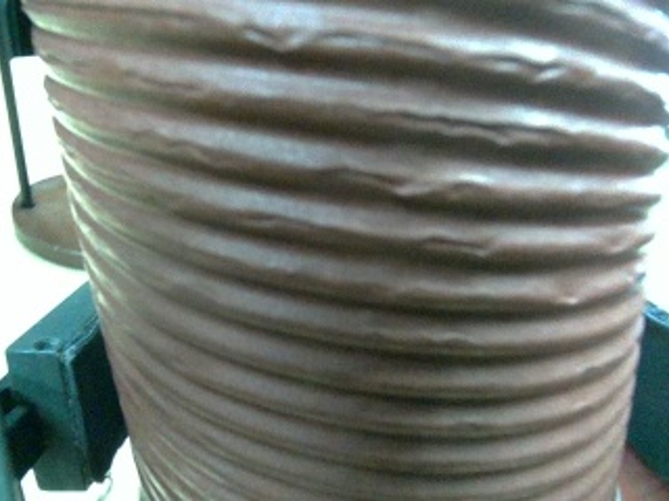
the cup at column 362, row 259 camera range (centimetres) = 4
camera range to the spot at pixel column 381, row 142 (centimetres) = 4
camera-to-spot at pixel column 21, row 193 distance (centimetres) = 25
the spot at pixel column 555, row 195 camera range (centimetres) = 4
